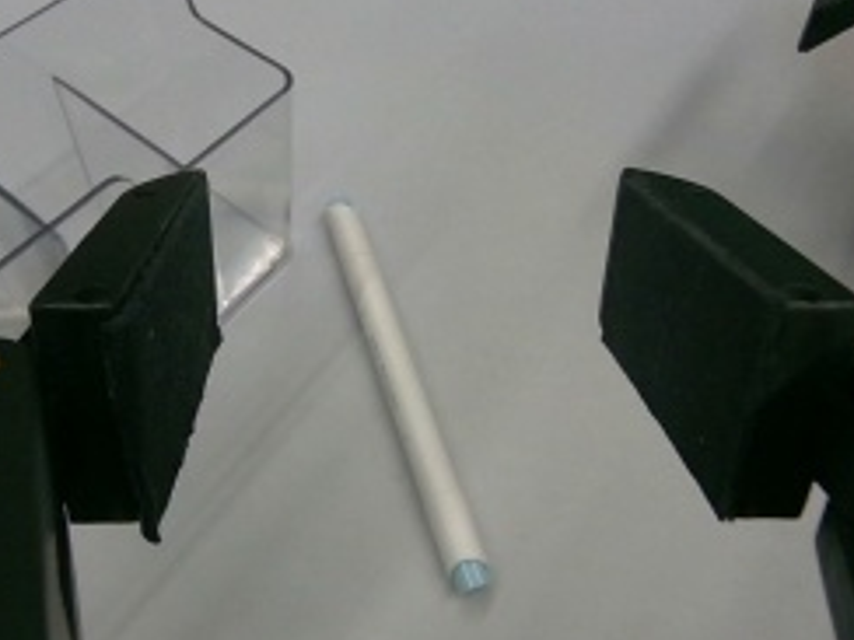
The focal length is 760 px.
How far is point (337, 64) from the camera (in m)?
0.357
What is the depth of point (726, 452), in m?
0.080
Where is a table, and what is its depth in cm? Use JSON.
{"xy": [600, 36], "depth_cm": 37.6}
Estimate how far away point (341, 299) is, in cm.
28.1
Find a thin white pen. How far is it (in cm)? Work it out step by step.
Pixel: (404, 396)
Edge pixels: (342, 205), (474, 592)
Size in pixels = sqrt((474 - 342)^2 + (592 - 205)^2) = 409 px
Real size: about 14.2 cm
Distance = focal length * real size / size in pixels = 760 * 14.2 / 409 = 26.4 cm
